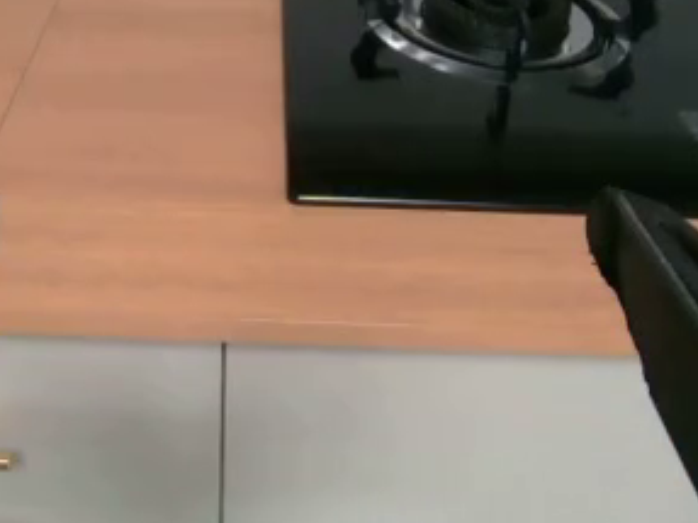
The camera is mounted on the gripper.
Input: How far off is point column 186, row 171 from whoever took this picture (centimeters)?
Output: 48.5cm.
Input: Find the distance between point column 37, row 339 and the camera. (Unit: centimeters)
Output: 42.7cm.
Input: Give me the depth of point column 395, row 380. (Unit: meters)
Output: 0.479m.
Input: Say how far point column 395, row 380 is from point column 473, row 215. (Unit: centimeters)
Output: 11.0cm.
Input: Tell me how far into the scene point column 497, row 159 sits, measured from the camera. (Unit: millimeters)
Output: 532mm.
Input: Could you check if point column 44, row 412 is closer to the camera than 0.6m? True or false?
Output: True.
